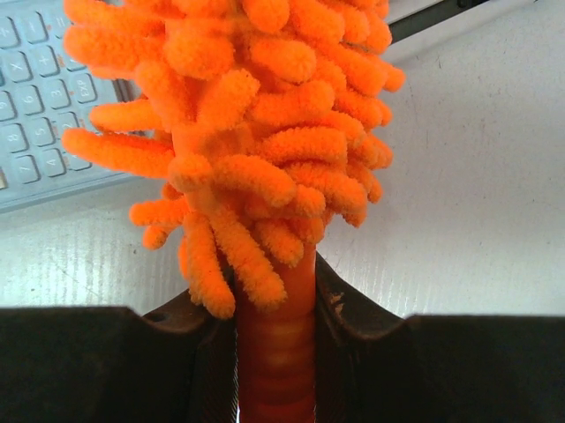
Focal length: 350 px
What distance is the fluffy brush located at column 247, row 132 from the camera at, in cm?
8.4 cm, roughly.
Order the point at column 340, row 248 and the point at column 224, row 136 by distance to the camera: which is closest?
That would be the point at column 224, row 136.
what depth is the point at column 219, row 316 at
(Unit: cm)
Somewhere near 7.9 cm.
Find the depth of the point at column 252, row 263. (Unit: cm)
Depth: 8.4 cm.
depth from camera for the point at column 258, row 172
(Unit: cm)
Estimated at 7.9 cm.
